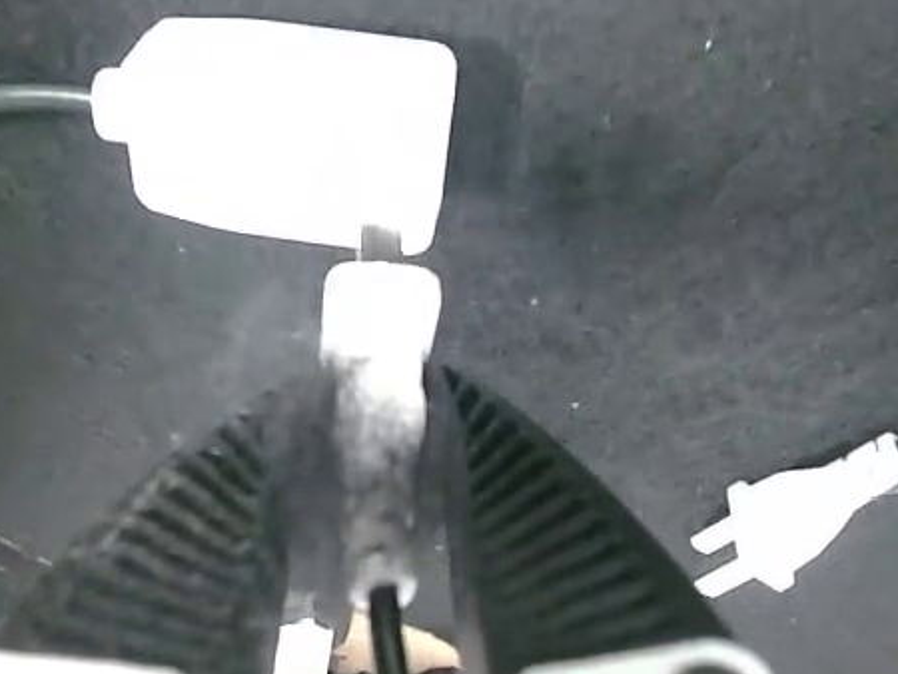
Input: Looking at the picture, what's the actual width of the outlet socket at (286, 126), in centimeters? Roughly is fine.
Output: 3 centimeters
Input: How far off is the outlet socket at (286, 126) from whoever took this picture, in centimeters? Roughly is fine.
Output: 13 centimeters
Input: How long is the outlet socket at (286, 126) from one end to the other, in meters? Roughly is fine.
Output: 0.06 meters
